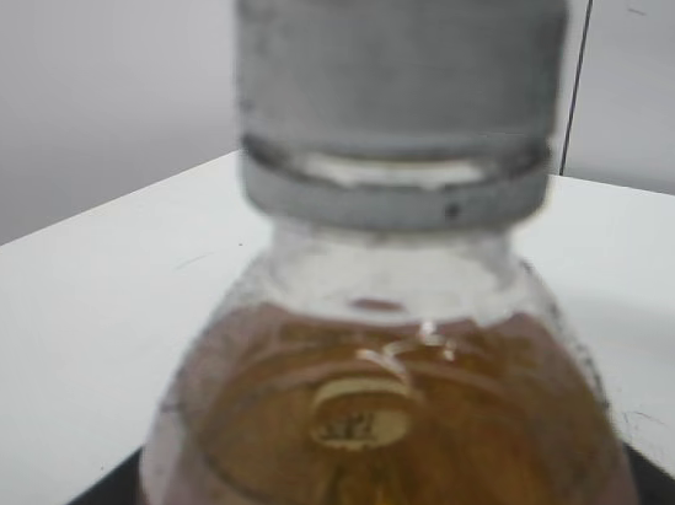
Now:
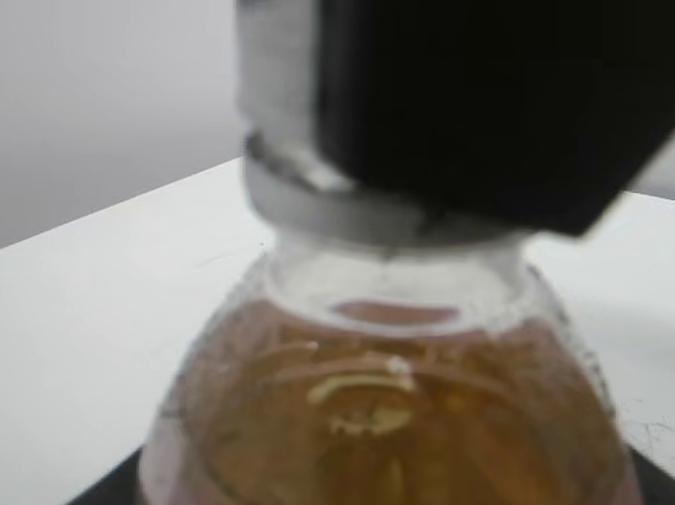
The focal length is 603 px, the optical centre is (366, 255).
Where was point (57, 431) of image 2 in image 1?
[34, 442]
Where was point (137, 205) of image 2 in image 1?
[112, 209]
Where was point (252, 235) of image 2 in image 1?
[231, 235]
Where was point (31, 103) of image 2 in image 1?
[0, 107]
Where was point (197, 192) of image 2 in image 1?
[173, 193]
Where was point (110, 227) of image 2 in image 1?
[84, 232]
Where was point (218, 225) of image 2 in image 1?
[195, 226]
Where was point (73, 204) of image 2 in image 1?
[47, 209]
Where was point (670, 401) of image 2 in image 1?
[650, 389]
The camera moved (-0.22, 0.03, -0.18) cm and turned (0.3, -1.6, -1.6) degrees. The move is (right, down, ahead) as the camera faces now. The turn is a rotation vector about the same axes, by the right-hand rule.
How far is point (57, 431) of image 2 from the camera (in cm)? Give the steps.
Match in image 1: (34, 442)
Lens distortion: small
Without the rotation = (34, 442) rotated by (-0.3, 1.6, 1.6) degrees = (50, 434)
Shift in x = 50 - 57 = -7 px, too small to triangulate
Estimated depth ~ 27.4 cm
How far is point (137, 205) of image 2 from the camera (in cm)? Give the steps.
Match in image 1: (112, 209)
Lens distortion: small
Without the rotation = (112, 209) rotated by (-0.3, 1.6, 1.6) degrees = (133, 206)
Shift in x = 133 - 137 = -4 px, too small to triangulate
Estimated depth ~ 51.6 cm
